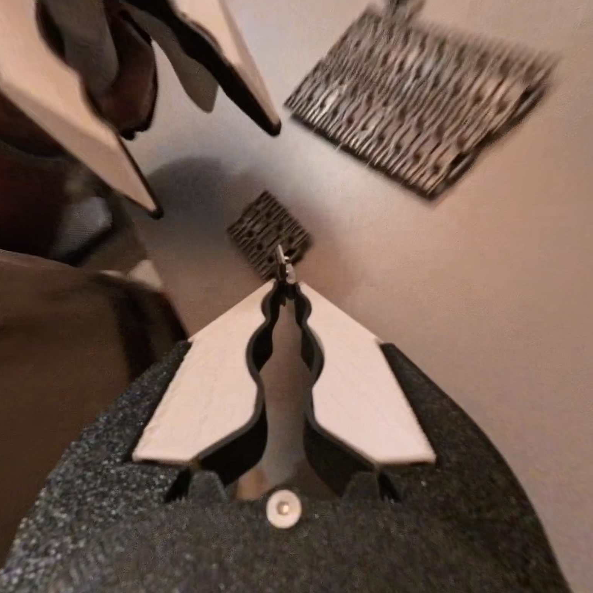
pixel x=124, y=373 z-depth: 217 millimeters
pixel x=376, y=69 distance to camera: 186 millimeters
deeper of pixel x=39, y=485 and pixel x=584, y=587: Pixel x=39, y=485
distance camera to pixel x=395, y=36: 187 millimeters
spatial distance pixel x=39, y=485 to pixel x=395, y=36: 317 millimeters
pixel x=399, y=171 observed depth: 162 millimeters
Euclidean distance pixel x=124, y=373 to pixel x=376, y=69: 255 millimeters
distance camera to pixel x=531, y=21: 165 millimeters
